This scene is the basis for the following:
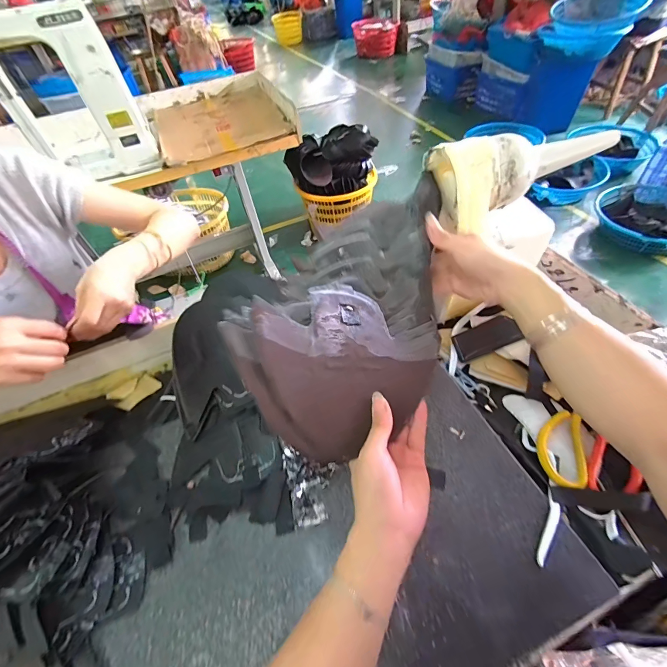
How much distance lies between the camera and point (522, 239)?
54.0 centimetres

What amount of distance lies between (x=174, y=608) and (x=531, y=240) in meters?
0.665

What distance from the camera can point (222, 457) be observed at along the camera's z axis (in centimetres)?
44.6

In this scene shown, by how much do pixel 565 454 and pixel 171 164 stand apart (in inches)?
48.27

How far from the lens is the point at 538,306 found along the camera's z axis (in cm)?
34.9

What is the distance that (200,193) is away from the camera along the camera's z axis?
1.838m

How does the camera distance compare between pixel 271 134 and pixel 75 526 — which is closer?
pixel 75 526

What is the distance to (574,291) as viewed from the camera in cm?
53.2

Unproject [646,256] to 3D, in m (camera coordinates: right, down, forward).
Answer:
(1.374, -0.335, 1.502)

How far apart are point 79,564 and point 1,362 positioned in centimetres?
22.6

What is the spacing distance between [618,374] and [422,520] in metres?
0.210

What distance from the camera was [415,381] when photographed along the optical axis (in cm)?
35.6

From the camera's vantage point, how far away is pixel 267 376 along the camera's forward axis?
31.1 centimetres

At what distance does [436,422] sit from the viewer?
45.8 centimetres

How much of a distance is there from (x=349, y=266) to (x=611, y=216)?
1.757 metres

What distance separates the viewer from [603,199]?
1.672 meters

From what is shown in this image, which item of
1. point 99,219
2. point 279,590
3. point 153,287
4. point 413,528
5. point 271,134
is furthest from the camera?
point 153,287

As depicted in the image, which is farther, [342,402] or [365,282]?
[365,282]

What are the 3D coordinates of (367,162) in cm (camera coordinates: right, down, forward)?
(17.5, -86.1, 179.3)

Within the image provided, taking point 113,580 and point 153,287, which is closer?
point 113,580

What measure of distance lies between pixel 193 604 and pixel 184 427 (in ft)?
0.683

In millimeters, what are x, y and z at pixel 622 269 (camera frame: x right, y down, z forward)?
(1274, -278, 1507)

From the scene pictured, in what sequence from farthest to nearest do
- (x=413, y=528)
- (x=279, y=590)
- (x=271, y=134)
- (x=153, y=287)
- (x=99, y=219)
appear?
(x=153, y=287), (x=271, y=134), (x=99, y=219), (x=279, y=590), (x=413, y=528)
